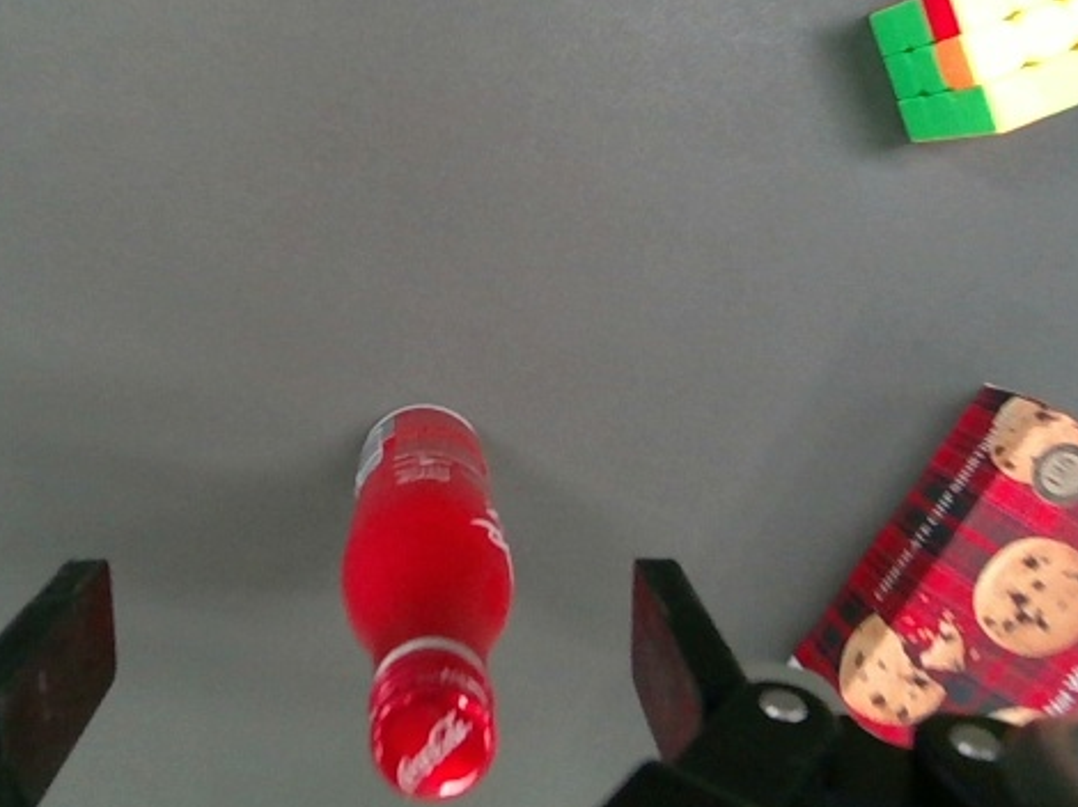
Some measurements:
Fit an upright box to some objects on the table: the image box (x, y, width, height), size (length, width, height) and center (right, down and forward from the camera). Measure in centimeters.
- red bottle: [342, 406, 172, 394], [4.7, 4.5, 18.3], [-3.7, 3.9, 28.9] cm

